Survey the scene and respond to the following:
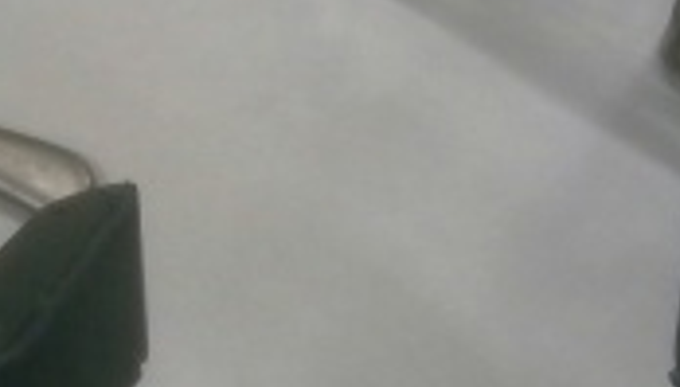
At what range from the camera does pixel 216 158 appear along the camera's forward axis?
20.1cm

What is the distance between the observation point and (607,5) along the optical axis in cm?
21.6

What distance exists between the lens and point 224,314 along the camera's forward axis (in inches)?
7.10

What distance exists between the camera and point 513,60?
8.25 inches

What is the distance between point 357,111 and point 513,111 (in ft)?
0.122

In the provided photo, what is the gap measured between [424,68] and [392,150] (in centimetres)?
2.5

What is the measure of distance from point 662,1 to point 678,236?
6.7cm

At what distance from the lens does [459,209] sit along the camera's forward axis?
190 millimetres

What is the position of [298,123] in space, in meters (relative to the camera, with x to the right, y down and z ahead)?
(-0.010, -0.017, 0.204)

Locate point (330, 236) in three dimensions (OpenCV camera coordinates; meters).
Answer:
(-0.002, 0.009, 0.188)

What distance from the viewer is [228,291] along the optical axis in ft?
0.601

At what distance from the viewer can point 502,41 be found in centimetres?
21.3

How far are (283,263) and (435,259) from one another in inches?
1.30

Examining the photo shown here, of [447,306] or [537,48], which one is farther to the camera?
[537,48]

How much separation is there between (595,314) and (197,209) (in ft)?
0.295

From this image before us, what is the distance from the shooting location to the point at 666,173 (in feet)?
0.626

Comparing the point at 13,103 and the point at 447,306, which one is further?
the point at 13,103

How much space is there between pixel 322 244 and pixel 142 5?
88 millimetres

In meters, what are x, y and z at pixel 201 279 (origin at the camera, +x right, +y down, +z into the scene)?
(-0.030, 0.019, 0.185)

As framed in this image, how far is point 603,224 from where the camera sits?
0.186 m
